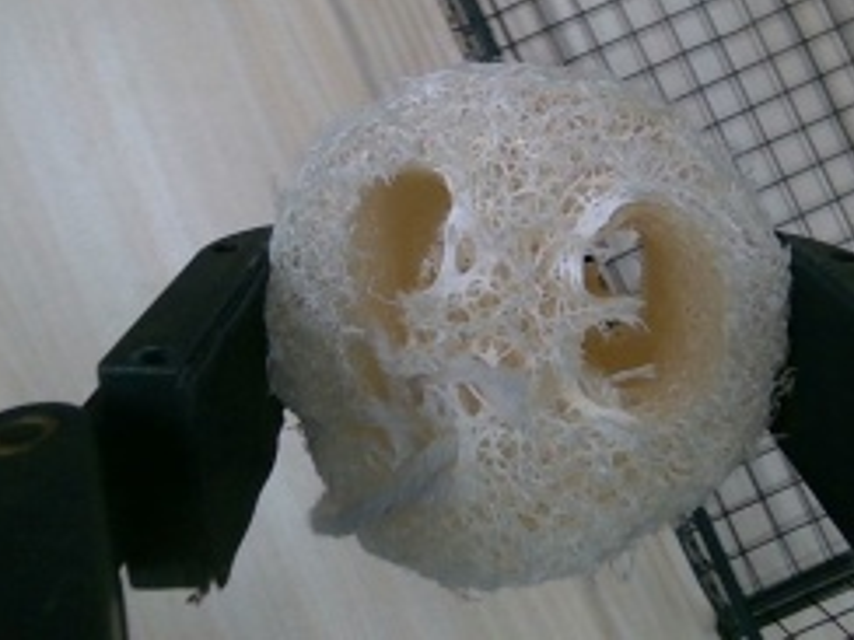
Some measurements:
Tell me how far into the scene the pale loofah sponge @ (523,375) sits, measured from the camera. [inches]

3.1

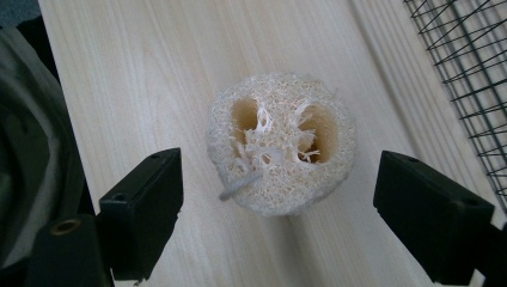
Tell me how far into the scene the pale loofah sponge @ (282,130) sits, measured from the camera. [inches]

4.1

